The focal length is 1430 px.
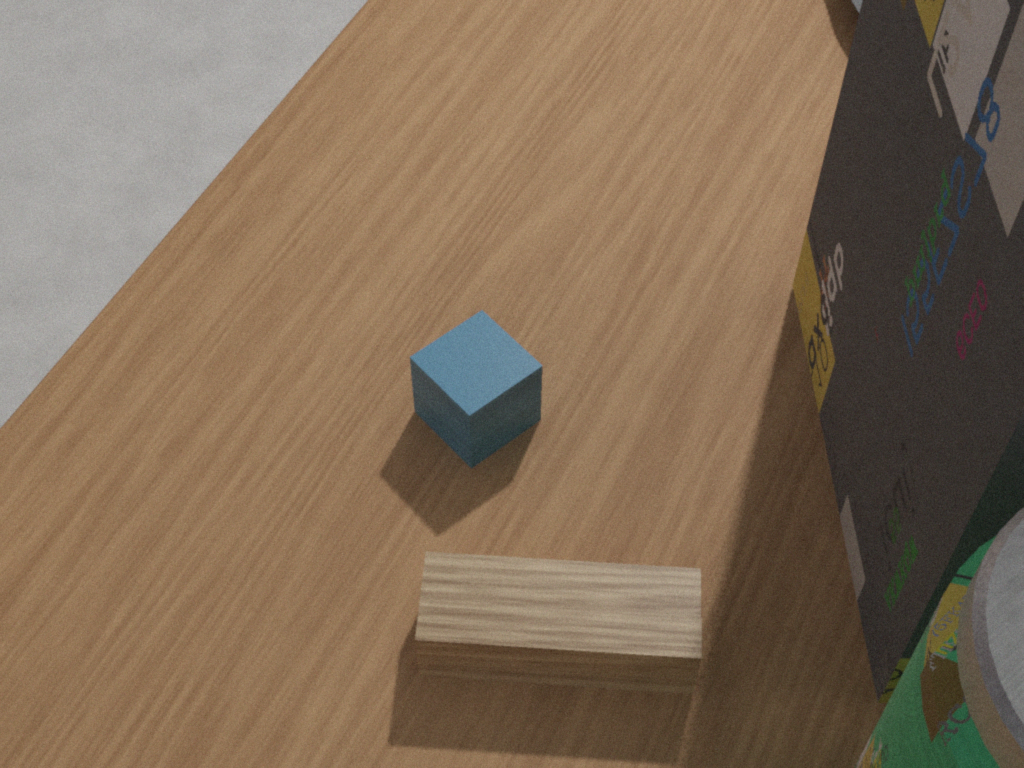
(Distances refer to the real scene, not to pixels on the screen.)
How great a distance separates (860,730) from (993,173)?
17.1 centimetres

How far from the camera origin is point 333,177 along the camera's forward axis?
1.719 feet

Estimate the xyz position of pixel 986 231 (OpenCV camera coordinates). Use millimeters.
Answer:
(101, -33, 305)

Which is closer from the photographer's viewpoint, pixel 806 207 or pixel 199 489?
pixel 199 489

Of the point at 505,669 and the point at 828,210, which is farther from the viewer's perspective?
the point at 828,210

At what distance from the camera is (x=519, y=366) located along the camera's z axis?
43.6 cm

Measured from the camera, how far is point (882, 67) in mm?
378

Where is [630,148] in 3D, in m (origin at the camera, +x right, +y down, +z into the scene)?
(0.044, -0.088, 0.533)

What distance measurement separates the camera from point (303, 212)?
20.21 inches

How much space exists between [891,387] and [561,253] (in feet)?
0.513

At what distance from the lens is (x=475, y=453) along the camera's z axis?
1.454 feet

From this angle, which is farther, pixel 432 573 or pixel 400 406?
pixel 400 406

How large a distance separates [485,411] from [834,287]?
0.370 ft

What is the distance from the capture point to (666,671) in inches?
15.46

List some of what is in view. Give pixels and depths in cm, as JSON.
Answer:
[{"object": "cube", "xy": [476, 388], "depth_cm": 43.1}]

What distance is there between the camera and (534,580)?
39.9 cm

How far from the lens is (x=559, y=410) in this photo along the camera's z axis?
462 mm

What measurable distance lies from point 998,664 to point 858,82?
20.2cm
